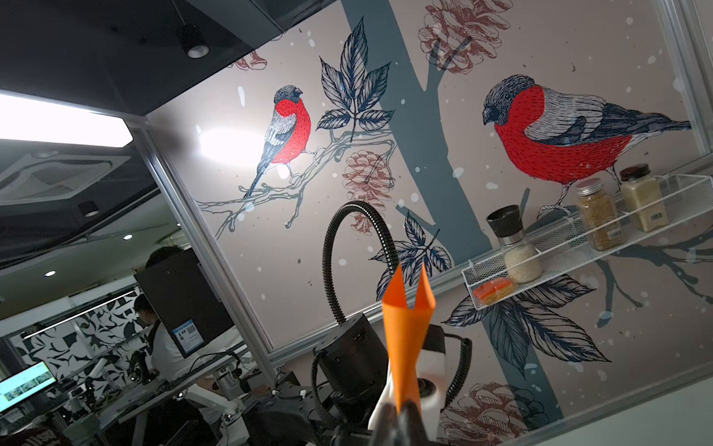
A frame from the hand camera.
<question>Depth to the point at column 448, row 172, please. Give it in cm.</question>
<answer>~66.2 cm</answer>
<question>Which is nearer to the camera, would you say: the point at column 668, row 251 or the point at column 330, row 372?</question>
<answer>the point at column 330, row 372</answer>
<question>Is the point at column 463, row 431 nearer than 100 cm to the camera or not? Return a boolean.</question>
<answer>true</answer>
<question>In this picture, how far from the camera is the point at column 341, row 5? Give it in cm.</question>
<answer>~65.2 cm</answer>
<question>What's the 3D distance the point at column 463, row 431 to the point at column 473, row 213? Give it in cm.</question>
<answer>~48.9 cm</answer>
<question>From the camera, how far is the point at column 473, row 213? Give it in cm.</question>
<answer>~66.4 cm</answer>
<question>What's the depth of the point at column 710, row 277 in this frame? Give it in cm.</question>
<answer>~58.8 cm</answer>
